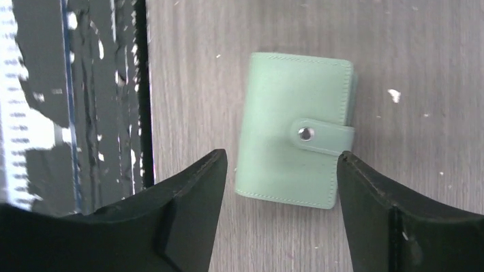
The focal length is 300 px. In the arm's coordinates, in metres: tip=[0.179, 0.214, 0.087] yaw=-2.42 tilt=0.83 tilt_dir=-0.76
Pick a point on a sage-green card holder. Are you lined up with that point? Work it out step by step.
Sage-green card holder: pixel (298, 133)
Where the gripper would land if it went straight down: (288, 143)
Gap right in the picture: about 0.006 m
Gap up in the picture: about 0.007 m
Picture right, in the arm's axes = (cos(yaw), sin(yaw)) = (cos(-2.42), sin(-2.42)) = (-0.751, -0.661)
Picture up, in the arm's axes = (-sin(yaw), cos(yaw)) = (0.661, -0.751)
Move = gap right * picture right + gap up * picture up = 0.006 * (-0.751, -0.661) + 0.007 * (0.661, -0.751) = (0.000, -0.009) m
Goal = tip + move = (0.179, 0.214) + (0.000, -0.009) = (0.179, 0.205) m
Distance to move = sqrt(0.000^2 + (-0.009)^2) = 0.009 m
Lined up (within 0.02 m)? 0.009 < 0.02, so yes
